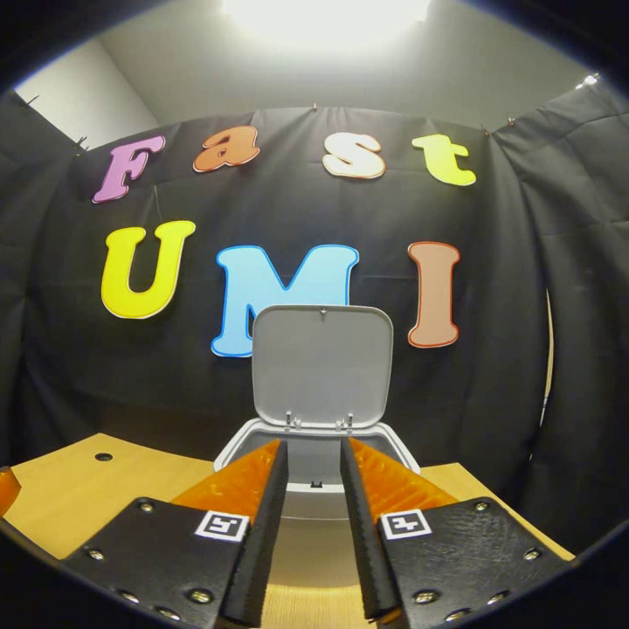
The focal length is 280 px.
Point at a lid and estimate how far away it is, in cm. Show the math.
Location: (321, 343)
Endpoints: (251, 365), (390, 368)
Apparent size = √((390 − 251)² + (368 − 365)²) = 139 px
Actual size ≈ 19.4 cm
Distance from the camera = focal length × actual size ÷ apparent size = 280 × 19.4 ÷ 139 = 39.1 cm
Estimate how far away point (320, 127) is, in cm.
68.8
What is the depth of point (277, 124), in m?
0.690
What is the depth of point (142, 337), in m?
0.645
